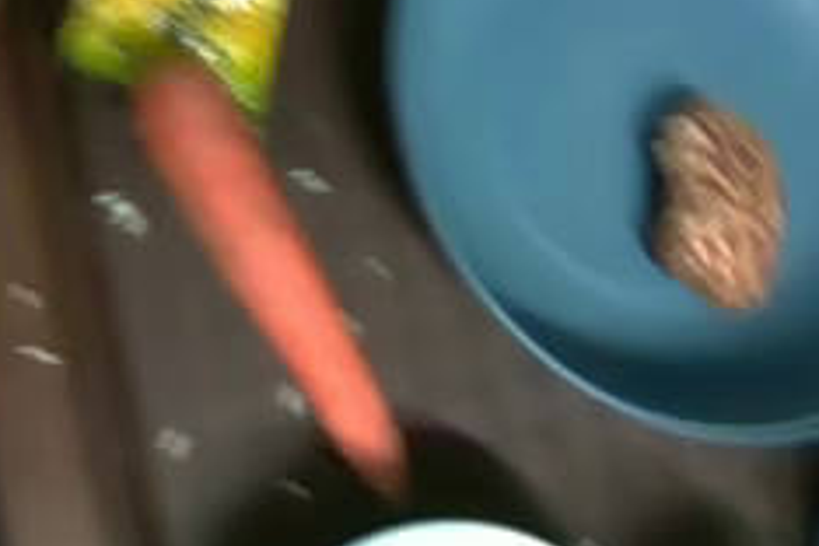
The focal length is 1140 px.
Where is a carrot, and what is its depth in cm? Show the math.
Position in the image: (197, 138)
Endpoints: (159, 67), (402, 493)
Size in the image = √((402 − 159)² + (493 − 67)²) = 490 px
Actual size ≈ 13.5 cm
Distance from the camera = focal length × actual size ÷ size in the image = 1140 × 13.5 ÷ 490 = 31.4 cm
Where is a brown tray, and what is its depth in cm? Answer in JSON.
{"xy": [680, 516], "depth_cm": 34.5}
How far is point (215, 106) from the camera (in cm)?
31.1
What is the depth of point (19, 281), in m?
0.31
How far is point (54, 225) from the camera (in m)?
0.32
